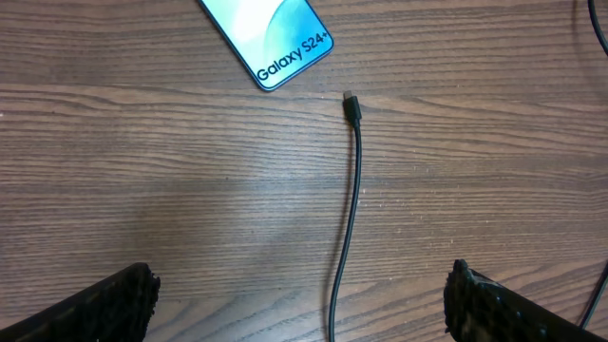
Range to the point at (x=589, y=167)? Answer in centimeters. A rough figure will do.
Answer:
32 cm
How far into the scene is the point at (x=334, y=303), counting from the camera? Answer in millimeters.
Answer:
251 mm
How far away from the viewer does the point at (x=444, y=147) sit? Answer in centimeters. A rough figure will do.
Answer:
29 cm
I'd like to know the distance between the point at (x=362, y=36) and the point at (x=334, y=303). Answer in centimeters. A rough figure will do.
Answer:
23 cm
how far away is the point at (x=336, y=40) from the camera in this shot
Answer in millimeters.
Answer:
270 mm
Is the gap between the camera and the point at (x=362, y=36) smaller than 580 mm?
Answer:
yes
